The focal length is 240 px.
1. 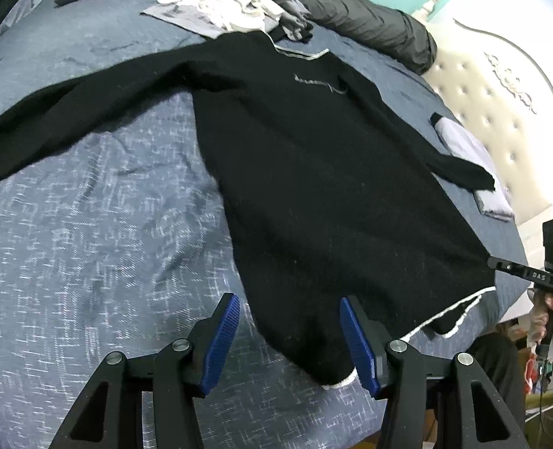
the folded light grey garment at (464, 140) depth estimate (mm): 578
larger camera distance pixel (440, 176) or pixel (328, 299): pixel (440, 176)
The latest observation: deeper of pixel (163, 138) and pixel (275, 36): pixel (275, 36)
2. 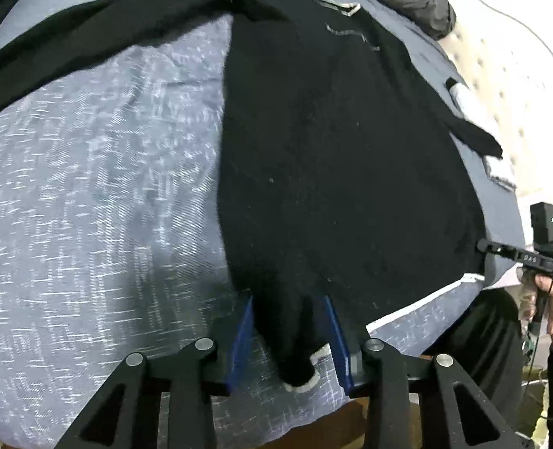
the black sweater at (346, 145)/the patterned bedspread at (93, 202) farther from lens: black sweater
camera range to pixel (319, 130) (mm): 209
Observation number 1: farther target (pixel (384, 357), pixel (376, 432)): pixel (376, 432)
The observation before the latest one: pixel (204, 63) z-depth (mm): 243
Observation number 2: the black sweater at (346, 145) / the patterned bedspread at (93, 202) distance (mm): 217
